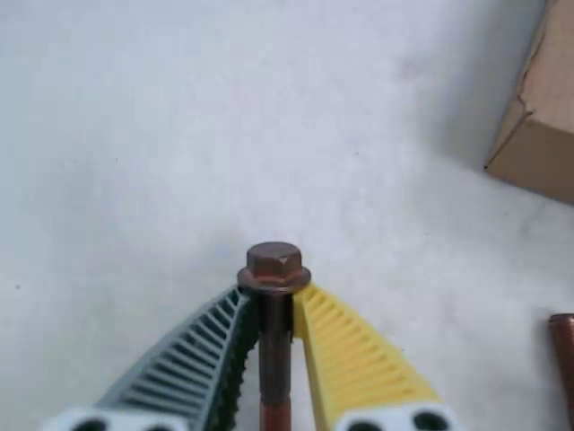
1. From the camera's point of view, how much farther is the point at x=172, y=196 than the point at x=543, y=176?
a: 2.0 centimetres
b: 7.9 centimetres
c: 1.0 centimetres
d: 3.9 centimetres
d
2. The point at x=199, y=205 vs the point at x=143, y=367: how much deeper into the scene is the first?
a: 20.9 centimetres
b: 9.9 centimetres
b
3. Give the depth of the point at x=437, y=163 relative to the camera.
a: 7.3 centimetres
b: 18.0 centimetres
c: 4.7 centimetres
d: 11.5 centimetres
b
4. the depth at the point at x=291, y=106?
a: 20.1 centimetres
b: 10.4 centimetres
a
